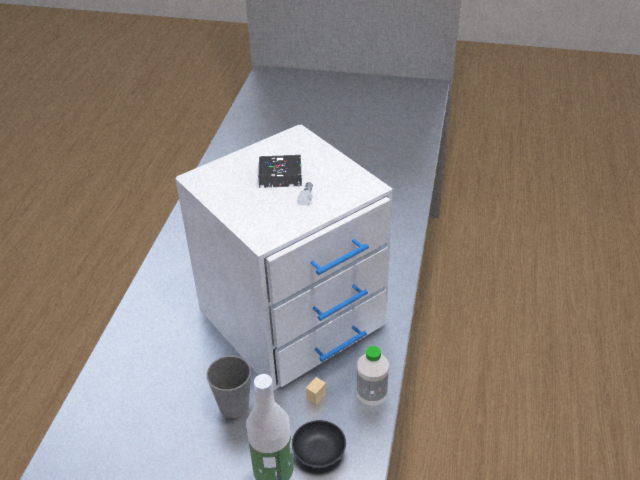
Prompt: distance camera the box at pixel (280, 171)
Response: 5.0 ft

Prompt: camera to the bolt at pixel (306, 194) distance pls
Response: 4.8 ft

Prompt: How far off is the bowl at pixel (318, 443) from point (355, 318)?
Response: 0.9 ft

Prompt: Which of point (106, 66) and the bowl at pixel (318, 443) is the camera farther from?
Response: point (106, 66)

Prompt: Of the bottle at pixel (372, 377) and point (24, 178), which lies nearer to the camera?
Response: the bottle at pixel (372, 377)

Prompt: Looking at this photo, is point (485, 157) farther from the camera than point (355, 318)? Write 1 for yes and 0 for no.
Response: 1

